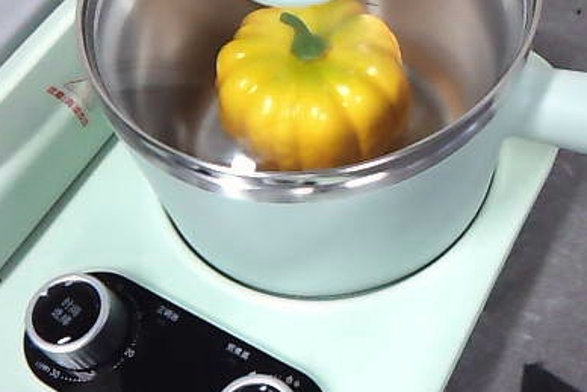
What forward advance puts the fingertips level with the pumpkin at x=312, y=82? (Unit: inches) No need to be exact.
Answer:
Something like 6 inches.
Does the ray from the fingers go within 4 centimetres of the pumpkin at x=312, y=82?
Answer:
Yes
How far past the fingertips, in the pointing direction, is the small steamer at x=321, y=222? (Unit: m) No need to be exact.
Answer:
Looks like 0.10 metres.
